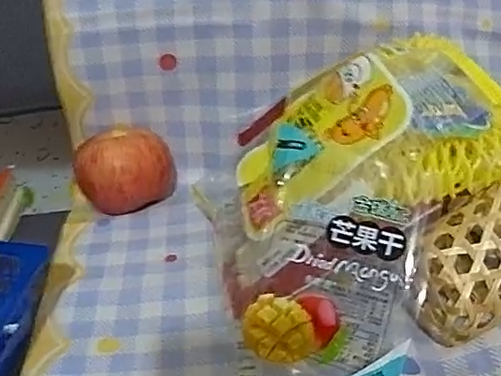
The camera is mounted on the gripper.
**Moving the apple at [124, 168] toward the bamboo basket at [498, 248]: up or down, as seen in the picture?**
Down.

**Which side is the apple on compared to the bamboo basket at [498, 248] in the image, right or left?**
Left.

**For grasp planning: is the width of the apple less than 0.14m?**
Yep.

**The apple doesn't move, so does the bamboo basket at [498, 248] have to travel farther from the camera or closer to the camera to get to it?**
Farther.

